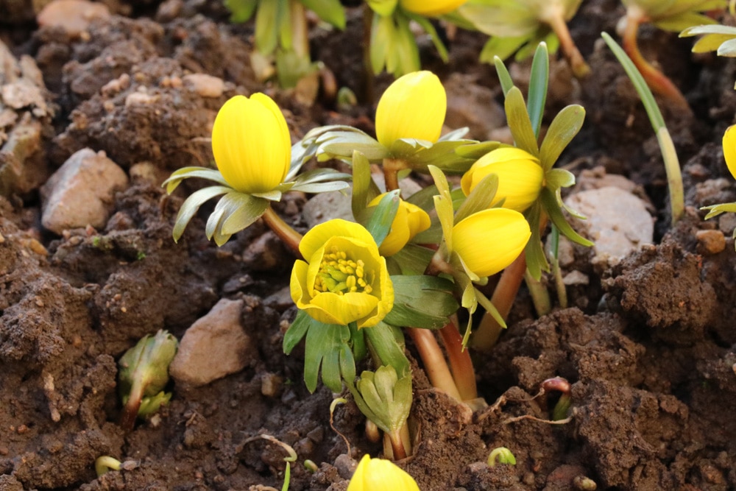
please estimate depth for the rosette of leaves at (544, 152)
Use a full sentence.
Answer:
In camera coordinates, the rosette of leaves at (544, 152) has a depth of 25.0 cm.
How wide must the gripper open to fit around the green stem at (643, 64)? Use a full sentence.
Answer:
The true width of the green stem at (643, 64) is 0.3 cm.
Can you tell me whether the yellow flower at (341, 276) or the light gray rock at (82, 191) is closer to the camera? Use a full sentence.
Answer:
Depth-wise, of the yellow flower at (341, 276) and the light gray rock at (82, 191), the nearer is the yellow flower.
The rosette of leaves at (544, 152), length end to end? Use a full sentence.
Answer:
The true length of the rosette of leaves at (544, 152), not its pixel size, is 5.0 cm.
Edge to edge, how wide is the light gray rock at (82, 191)? Use a full sentence.
Answer:
Measured across, the light gray rock at (82, 191) comes to 1.9 cm.
The yellow flower at (341, 276) — how wide is it in reality? Use a full sentence.
Answer:
The yellow flower at (341, 276) is roughly 2.4 cm across.
